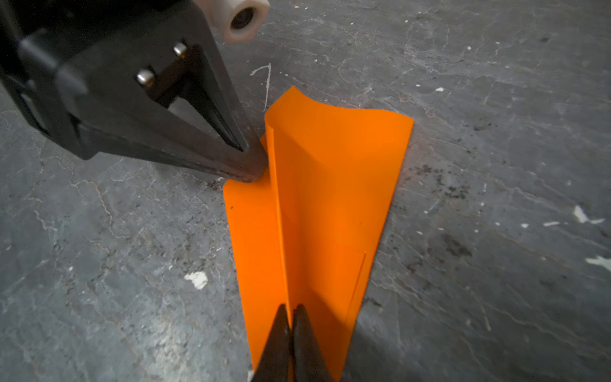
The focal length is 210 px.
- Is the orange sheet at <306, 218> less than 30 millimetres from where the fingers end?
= No.
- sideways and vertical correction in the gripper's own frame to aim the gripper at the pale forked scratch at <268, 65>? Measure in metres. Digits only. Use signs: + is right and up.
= -0.021, 0.096
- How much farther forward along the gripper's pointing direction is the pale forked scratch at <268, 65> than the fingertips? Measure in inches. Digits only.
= 7.2
